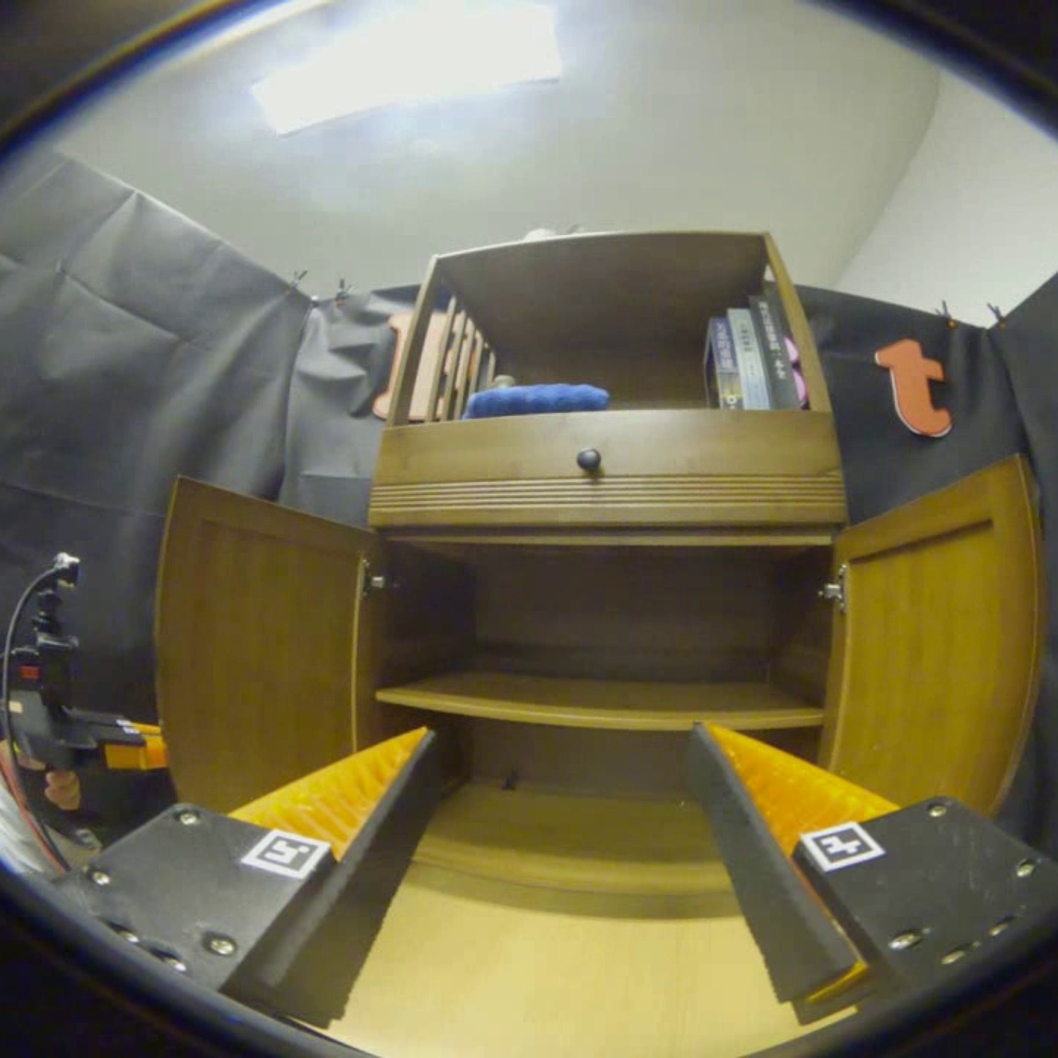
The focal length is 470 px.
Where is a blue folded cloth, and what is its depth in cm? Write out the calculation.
Position in the image: (537, 398)
Endpoints: (468, 404), (609, 395)
Apparent size = √((609 - 468)² + (404 - 395)²) = 141 px
Real size ≈ 18.2 cm
Distance from the camera = focal length · real size / apparent size = 470 · 18.2 / 141 = 60.7 cm
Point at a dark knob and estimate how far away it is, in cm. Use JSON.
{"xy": [588, 460], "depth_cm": 49.8}
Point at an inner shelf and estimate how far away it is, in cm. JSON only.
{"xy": [595, 701], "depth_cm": 58.0}
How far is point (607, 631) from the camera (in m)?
0.84
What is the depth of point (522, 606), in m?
0.88
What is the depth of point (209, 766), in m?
0.28
